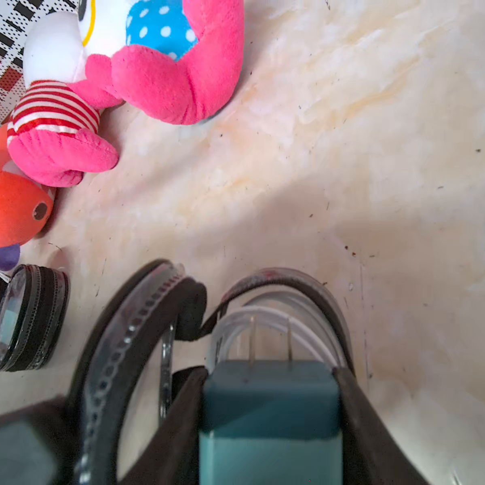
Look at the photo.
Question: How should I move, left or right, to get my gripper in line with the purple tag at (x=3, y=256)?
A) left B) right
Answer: A

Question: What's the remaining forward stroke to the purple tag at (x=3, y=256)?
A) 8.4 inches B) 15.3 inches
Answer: A

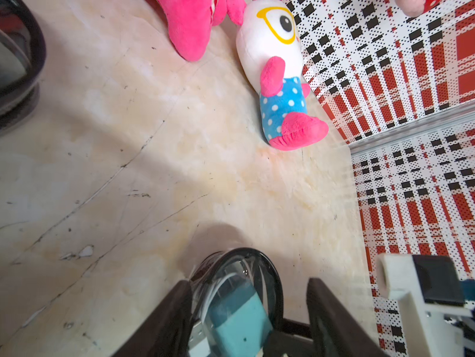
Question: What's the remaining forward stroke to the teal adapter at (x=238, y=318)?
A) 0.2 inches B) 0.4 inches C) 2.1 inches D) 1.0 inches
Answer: D

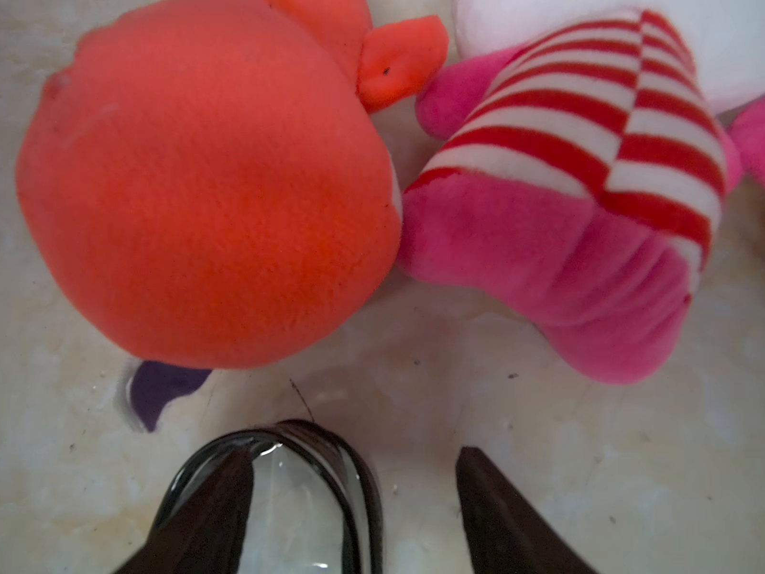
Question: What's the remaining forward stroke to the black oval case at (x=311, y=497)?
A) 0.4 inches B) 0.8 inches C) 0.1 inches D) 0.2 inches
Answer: B

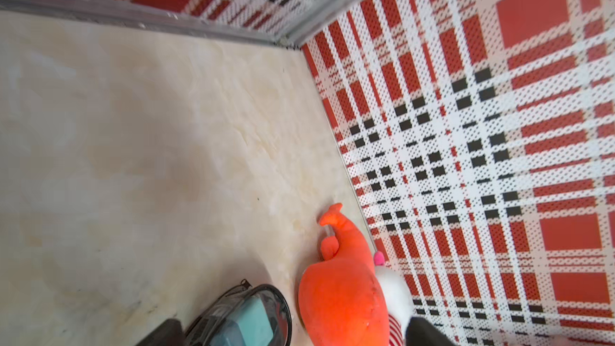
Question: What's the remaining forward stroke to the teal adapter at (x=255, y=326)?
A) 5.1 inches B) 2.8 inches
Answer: B

